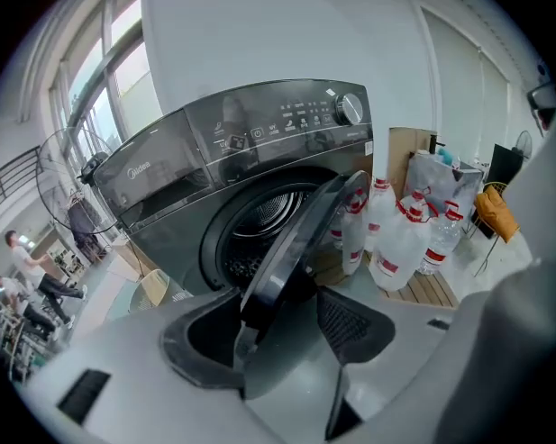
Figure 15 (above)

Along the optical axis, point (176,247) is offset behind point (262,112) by 5.6 centimetres.
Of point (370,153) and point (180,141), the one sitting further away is point (370,153).
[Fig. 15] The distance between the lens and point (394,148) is 85.2 centimetres.
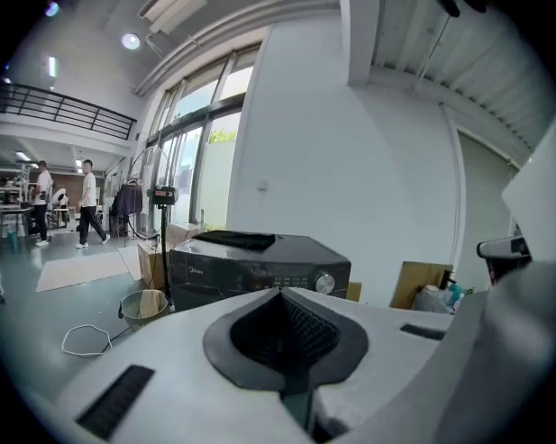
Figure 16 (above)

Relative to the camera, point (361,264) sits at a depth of 100.6 centimetres.
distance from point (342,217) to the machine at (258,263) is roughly 91.0 centimetres
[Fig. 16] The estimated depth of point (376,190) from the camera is 95.8 centimetres.
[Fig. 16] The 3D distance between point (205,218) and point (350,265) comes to 201.1 centimetres.
